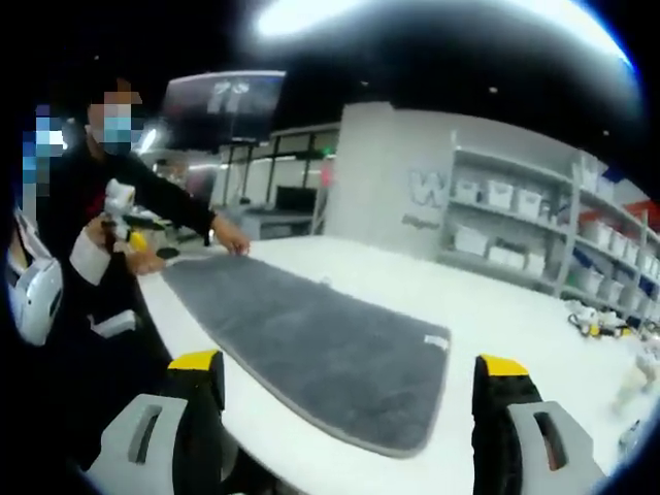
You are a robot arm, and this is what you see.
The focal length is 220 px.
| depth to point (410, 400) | 0.233m |
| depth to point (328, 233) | 3.278m |
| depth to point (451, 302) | 0.601m |
